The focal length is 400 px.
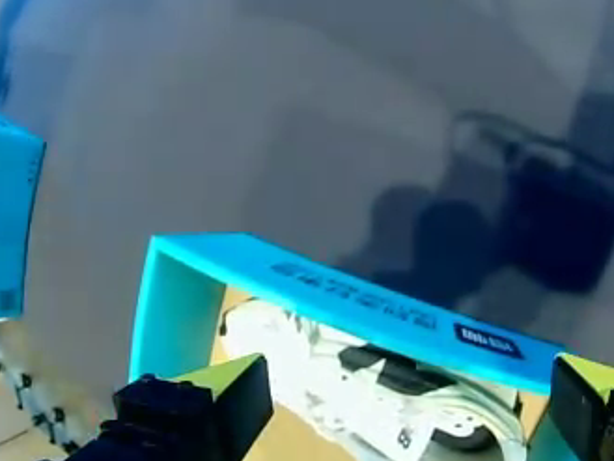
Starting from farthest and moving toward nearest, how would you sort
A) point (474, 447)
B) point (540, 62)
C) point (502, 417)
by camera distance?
point (540, 62), point (474, 447), point (502, 417)

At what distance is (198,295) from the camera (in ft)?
1.216

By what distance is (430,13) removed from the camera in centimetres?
35.5

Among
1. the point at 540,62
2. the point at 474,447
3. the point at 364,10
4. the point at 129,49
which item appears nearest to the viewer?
the point at 474,447

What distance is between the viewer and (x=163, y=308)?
0.314m

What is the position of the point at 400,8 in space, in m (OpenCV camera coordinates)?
(0.087, -0.237, 0.365)

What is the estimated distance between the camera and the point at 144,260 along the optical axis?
46.2 cm

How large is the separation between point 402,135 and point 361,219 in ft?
0.297

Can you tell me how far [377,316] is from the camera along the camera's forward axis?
273mm

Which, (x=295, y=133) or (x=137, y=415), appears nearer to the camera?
(x=137, y=415)

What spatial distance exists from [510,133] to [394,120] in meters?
0.115

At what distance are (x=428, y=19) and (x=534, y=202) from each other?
8.65 inches

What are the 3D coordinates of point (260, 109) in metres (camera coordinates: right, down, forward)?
(-0.054, -0.128, 0.412)

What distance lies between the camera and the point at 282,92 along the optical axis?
0.404 m

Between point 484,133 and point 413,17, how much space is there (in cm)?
14.7

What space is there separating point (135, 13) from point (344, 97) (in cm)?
36.5

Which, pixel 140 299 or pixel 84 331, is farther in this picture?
pixel 84 331

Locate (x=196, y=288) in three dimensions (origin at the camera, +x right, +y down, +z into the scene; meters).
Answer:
(-0.106, 0.054, 0.364)

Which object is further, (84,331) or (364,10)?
(84,331)

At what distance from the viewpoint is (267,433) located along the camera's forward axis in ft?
1.348

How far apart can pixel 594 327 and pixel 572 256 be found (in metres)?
0.080

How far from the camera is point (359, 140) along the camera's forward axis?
378mm

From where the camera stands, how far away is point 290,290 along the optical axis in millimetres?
274
